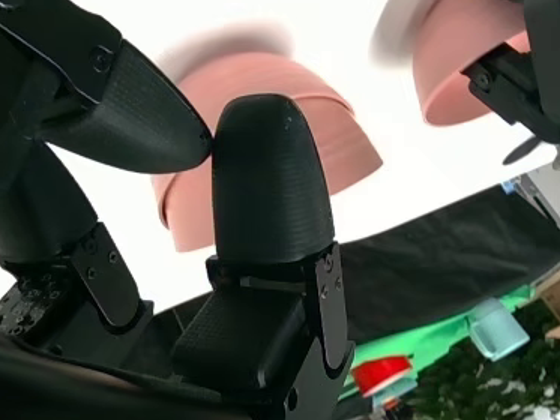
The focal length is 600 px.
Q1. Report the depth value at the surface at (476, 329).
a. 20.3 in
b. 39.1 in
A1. b.

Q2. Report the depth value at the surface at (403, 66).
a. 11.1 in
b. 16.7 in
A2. b.

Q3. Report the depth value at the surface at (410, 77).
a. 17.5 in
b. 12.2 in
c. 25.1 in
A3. a.

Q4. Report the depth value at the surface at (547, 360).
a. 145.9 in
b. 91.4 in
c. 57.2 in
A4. a.

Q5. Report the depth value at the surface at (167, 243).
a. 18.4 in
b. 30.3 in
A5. a.

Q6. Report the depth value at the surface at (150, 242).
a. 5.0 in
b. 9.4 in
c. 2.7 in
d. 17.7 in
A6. d.

